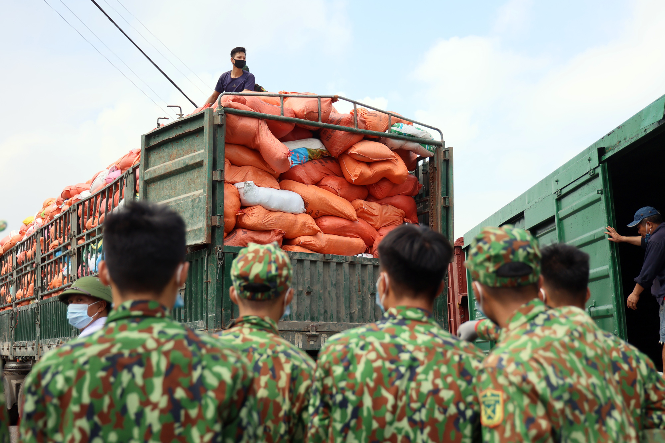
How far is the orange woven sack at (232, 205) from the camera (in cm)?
440.2
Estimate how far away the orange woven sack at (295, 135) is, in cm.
498.0
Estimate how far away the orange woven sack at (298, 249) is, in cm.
465.6
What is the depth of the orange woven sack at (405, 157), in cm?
540.6
